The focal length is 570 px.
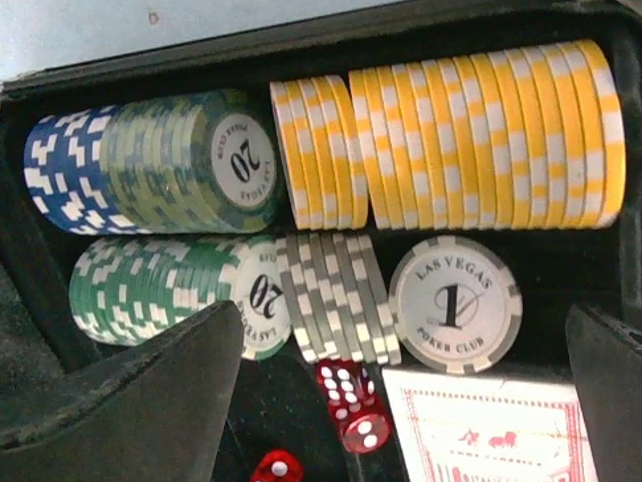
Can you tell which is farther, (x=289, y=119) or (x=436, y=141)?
(x=289, y=119)

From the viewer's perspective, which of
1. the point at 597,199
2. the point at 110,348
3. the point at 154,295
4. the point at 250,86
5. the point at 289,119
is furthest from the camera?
the point at 110,348

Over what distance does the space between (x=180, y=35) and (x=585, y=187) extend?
142mm

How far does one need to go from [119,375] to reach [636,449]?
0.297 feet

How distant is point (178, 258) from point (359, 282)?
0.064 metres

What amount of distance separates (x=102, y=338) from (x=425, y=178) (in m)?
0.140

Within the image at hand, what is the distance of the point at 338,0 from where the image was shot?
6.28 inches

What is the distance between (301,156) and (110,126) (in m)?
0.062

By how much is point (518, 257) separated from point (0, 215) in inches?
6.88

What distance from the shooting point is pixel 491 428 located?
166 millimetres

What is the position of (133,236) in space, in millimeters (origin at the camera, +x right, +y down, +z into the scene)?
(-63, -2, 205)

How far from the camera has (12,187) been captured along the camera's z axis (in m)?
0.200

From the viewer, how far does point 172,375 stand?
11.0 centimetres

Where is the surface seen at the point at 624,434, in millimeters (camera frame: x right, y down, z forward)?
(58, 37, 101)

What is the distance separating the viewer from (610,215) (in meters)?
0.107

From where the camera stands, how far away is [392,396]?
0.598ft

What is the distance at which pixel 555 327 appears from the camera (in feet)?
0.484

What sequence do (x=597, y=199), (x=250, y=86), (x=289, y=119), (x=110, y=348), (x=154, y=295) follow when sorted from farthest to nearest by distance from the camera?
(x=110, y=348), (x=154, y=295), (x=250, y=86), (x=289, y=119), (x=597, y=199)

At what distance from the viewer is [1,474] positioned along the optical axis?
6.7cm

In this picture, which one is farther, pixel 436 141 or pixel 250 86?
pixel 250 86

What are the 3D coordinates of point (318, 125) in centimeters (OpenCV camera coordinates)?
(0.0, -2.7, 13.6)

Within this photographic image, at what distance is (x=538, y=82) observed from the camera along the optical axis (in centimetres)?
10.5

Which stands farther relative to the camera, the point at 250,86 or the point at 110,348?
the point at 110,348
